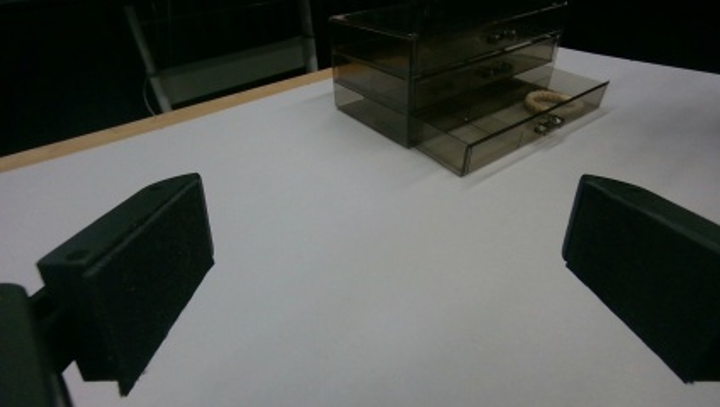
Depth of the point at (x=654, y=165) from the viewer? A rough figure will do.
Relative to the camera, the point at (x=654, y=165) sits at a depth of 32 centimetres.

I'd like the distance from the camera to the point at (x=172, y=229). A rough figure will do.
The point at (x=172, y=229) sits 7 centimetres from the camera.

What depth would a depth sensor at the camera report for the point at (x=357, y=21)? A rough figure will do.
The point at (x=357, y=21) is at a depth of 40 centimetres.

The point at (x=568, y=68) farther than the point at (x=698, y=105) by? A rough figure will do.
The point at (x=568, y=68) is farther from the camera than the point at (x=698, y=105) by 13 centimetres.

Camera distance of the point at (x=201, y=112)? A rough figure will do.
From where the picture was taken, the point at (x=201, y=112) is about 48 centimetres away.

